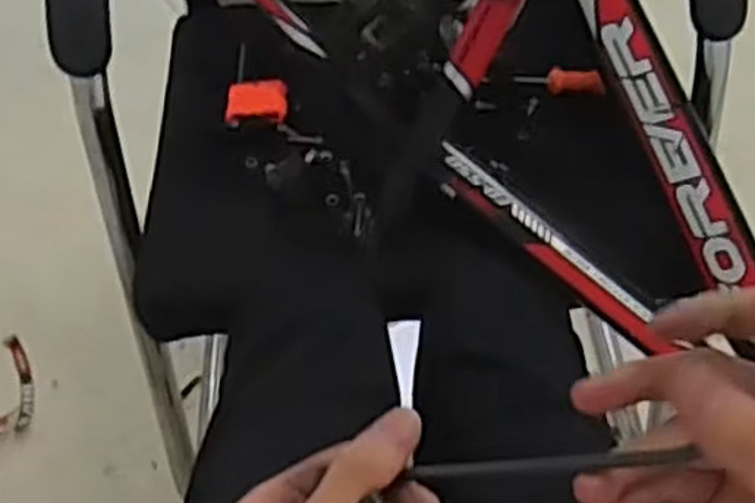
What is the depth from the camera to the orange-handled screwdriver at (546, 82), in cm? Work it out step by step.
Edges: (485, 81), (604, 81)
Actual span parallel to the image plane ~ 11.6 cm
Span in pixels = 604 - 485 = 119 px
Focal length ~ 970 px
Distance = focal length * actual span / span in pixels = 970 * 11.6 / 119 = 94.6 cm
